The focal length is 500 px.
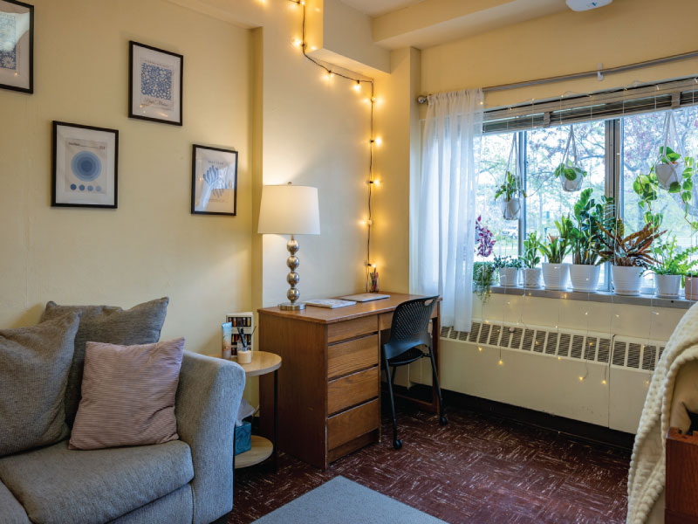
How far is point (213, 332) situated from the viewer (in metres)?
2.92

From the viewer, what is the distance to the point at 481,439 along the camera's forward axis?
3047 mm

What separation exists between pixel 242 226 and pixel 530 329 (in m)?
1.96

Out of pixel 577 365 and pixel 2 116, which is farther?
pixel 577 365

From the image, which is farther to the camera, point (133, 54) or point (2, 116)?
point (133, 54)

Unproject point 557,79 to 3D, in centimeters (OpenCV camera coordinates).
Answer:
(131, -114, 312)

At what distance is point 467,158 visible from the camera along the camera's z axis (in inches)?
135

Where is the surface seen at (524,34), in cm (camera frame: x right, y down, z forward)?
(115, -148, 326)

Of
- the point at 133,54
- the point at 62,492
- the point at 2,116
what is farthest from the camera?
the point at 133,54

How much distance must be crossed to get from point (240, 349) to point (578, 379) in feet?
6.56

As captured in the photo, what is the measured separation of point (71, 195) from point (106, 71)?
0.64 metres

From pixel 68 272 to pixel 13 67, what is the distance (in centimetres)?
91

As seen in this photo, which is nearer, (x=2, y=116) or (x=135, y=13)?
(x=2, y=116)

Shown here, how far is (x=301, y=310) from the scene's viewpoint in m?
2.91

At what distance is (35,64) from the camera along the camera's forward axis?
7.25ft

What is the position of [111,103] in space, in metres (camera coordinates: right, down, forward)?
(-1.17, -0.78, 2.46)

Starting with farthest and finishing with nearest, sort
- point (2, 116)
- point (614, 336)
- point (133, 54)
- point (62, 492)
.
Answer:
point (614, 336)
point (133, 54)
point (2, 116)
point (62, 492)

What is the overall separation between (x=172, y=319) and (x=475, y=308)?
2033 mm

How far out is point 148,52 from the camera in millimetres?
2578

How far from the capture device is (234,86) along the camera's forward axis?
9.80 ft

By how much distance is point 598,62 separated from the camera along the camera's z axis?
9.78 ft

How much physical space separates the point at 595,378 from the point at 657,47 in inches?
75.0

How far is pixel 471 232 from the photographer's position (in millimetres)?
3438
